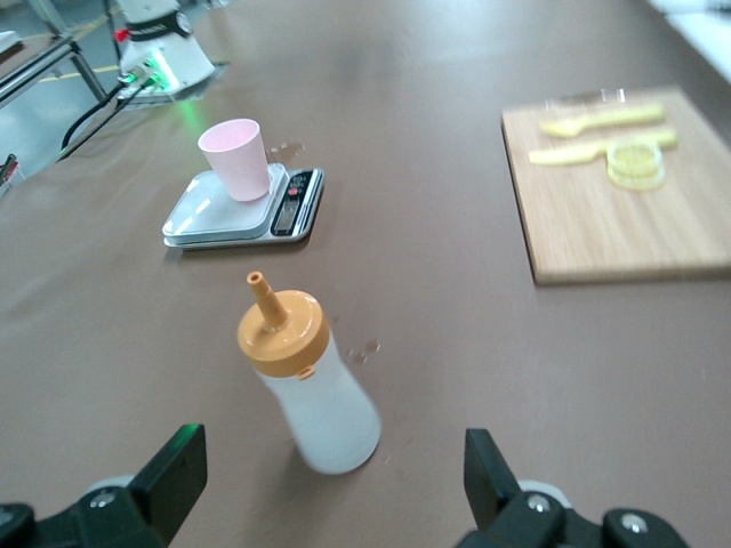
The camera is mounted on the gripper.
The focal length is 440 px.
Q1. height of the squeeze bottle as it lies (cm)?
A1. Around 18.1 centimeters

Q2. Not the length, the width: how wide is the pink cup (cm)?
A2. Around 6.8 centimeters

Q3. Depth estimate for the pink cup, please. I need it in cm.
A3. Around 51.2 centimeters

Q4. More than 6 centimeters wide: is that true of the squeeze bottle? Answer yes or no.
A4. No

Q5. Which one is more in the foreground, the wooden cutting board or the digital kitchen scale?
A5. The wooden cutting board

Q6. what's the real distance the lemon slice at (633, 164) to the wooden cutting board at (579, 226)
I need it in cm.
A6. Around 11.7 centimeters

